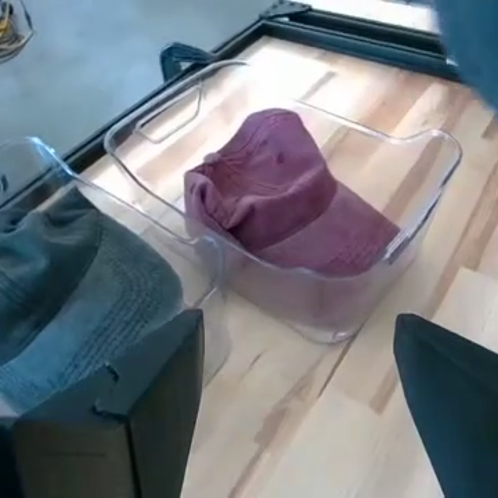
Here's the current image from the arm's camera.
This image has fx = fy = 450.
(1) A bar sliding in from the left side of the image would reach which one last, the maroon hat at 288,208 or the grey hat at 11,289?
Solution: the maroon hat
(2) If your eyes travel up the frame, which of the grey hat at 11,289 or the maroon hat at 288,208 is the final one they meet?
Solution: the maroon hat
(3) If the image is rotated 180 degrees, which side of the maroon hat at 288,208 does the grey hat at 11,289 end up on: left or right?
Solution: right
